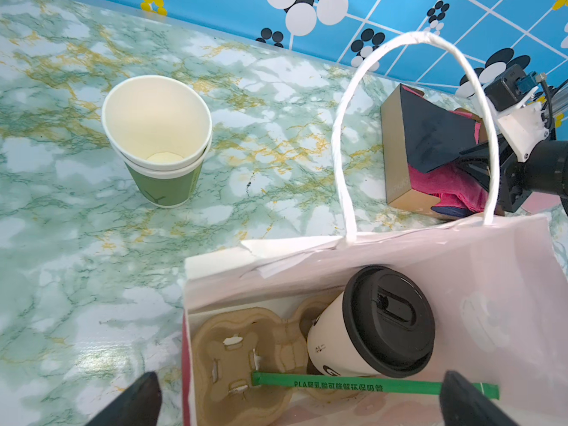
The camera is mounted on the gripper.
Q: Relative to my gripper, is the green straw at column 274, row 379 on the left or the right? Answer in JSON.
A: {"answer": "left"}
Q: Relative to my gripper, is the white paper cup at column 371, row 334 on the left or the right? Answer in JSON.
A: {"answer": "right"}
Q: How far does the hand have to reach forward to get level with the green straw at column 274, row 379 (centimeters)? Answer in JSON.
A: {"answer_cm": 12.7}
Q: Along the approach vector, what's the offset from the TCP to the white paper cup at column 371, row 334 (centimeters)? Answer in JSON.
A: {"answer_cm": 10.4}
